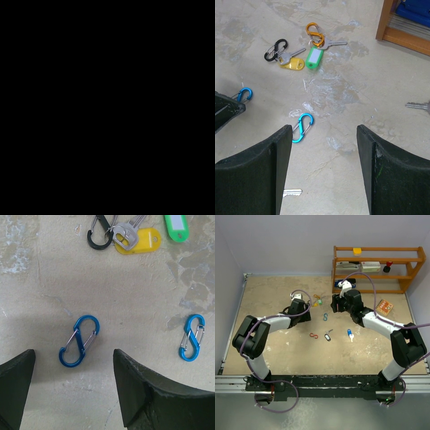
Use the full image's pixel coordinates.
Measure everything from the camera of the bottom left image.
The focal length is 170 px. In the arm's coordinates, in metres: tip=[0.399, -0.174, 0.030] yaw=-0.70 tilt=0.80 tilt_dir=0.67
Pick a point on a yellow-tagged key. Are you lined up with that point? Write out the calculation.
Yellow-tagged key: pixel (137, 239)
Where the gripper would land, going straight down: (71, 350)
Gap right in the image ≈ 0.060 m
Gap up in the image ≈ 0.103 m
Image right, in the arm's axes = (cos(yaw), sin(yaw)) = (cos(-0.70), sin(-0.70)) = (0.765, -0.644)
Image up, in the arm's axes = (-sin(yaw), cos(yaw)) = (0.644, 0.765)
Move = gap right * image right + gap up * image up = 0.060 * (0.765, -0.644) + 0.103 * (0.644, 0.765) = (0.112, 0.040) m
Goal = tip + move = (0.399, -0.174) + (0.112, 0.040) = (0.511, -0.134) m
Length of the move = sqrt(0.112^2 + 0.040^2) = 0.119 m
Lined up (within 0.02 m)? 0.119 >= 0.02, so no
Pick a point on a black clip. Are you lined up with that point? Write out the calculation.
Black clip: pixel (98, 235)
Where the gripper would land, going straight down: (71, 350)
Gap right in the image ≈ 0.024 m
Gap up in the image ≈ 0.105 m
Image right, in the arm's axes = (cos(yaw), sin(yaw)) = (cos(-0.70), sin(-0.70)) = (0.765, -0.644)
Image up, in the arm's axes = (-sin(yaw), cos(yaw)) = (0.644, 0.765)
Move = gap right * image right + gap up * image up = 0.024 * (0.765, -0.644) + 0.105 * (0.644, 0.765) = (0.086, 0.065) m
Goal = tip + move = (0.399, -0.174) + (0.086, 0.065) = (0.485, -0.109) m
Length of the move = sqrt(0.086^2 + 0.065^2) = 0.108 m
Lined up (within 0.02 m)? 0.108 >= 0.02, so no
